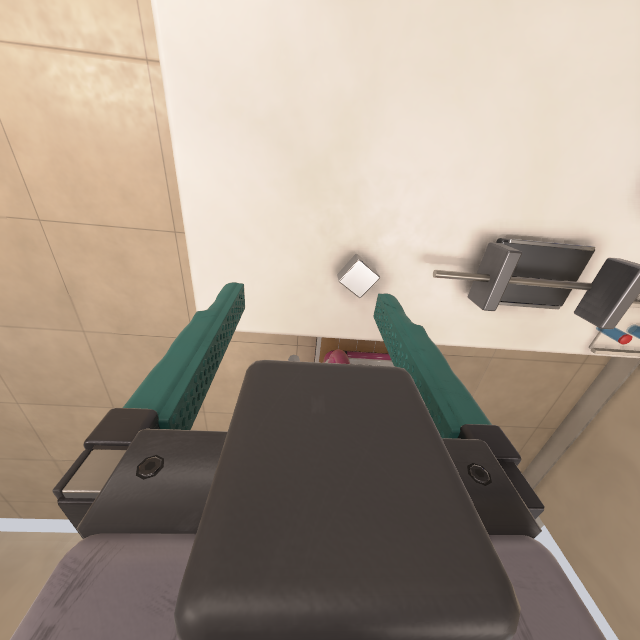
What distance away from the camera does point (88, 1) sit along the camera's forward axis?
89.8 cm

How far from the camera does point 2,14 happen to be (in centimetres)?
90.9

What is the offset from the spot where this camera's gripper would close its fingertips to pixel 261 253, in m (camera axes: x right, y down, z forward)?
(-0.102, -0.110, 0.326)

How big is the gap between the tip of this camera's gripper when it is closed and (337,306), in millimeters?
385

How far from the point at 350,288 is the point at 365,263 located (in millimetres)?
51

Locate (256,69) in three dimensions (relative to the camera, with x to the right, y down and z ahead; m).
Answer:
(-0.087, -0.343, 0.370)

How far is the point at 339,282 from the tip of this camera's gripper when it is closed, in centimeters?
32.6

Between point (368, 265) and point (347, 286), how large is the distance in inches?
2.06

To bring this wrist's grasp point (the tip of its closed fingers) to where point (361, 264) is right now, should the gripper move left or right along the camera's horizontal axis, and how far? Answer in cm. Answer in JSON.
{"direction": "right", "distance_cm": 7.7}

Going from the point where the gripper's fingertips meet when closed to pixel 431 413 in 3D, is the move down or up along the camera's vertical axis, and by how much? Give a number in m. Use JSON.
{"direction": "down", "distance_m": 0.044}

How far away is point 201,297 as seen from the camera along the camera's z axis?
0.535 m

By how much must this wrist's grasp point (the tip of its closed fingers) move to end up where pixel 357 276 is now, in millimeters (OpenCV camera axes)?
(72, -65, 312)

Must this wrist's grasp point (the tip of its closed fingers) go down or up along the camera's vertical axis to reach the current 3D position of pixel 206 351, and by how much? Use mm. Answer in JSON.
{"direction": "down", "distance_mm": 24}

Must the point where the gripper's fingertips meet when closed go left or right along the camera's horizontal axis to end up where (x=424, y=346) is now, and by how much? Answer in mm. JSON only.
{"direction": "right", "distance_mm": 51}

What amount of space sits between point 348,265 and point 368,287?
0.054 meters

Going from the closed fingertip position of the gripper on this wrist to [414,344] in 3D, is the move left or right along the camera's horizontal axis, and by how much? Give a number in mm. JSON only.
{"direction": "right", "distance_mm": 47}

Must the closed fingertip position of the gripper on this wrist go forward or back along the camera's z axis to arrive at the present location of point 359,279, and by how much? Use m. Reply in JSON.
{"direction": "forward", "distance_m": 0.315}

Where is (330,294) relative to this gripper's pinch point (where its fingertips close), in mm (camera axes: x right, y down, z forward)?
(26, -39, 369)

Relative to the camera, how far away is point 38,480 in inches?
85.99

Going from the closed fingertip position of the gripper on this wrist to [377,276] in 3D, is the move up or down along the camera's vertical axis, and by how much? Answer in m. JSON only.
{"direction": "up", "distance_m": 0.065}
